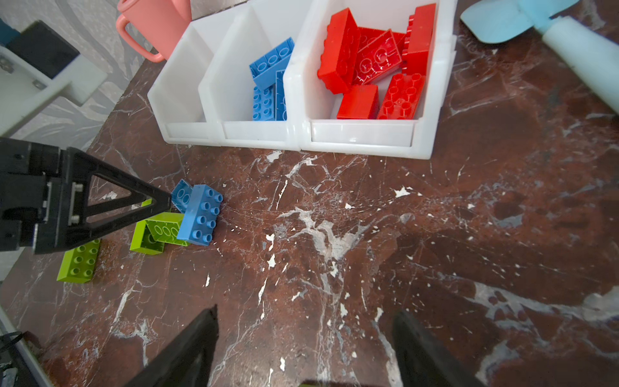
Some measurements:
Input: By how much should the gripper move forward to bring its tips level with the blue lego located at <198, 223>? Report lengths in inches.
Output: It's 5.9in.
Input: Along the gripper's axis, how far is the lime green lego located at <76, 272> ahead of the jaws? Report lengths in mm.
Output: About 176mm along the axis.
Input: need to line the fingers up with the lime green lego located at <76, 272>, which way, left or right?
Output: Looks like left.
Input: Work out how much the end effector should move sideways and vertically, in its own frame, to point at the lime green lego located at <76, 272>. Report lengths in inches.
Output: Go 12.7in left and 5.8in down.
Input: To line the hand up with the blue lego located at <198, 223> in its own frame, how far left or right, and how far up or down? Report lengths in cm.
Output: Move 11.5cm left and 5.3cm down.
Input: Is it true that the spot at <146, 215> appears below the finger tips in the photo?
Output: No.
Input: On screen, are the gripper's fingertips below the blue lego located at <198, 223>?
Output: Yes.
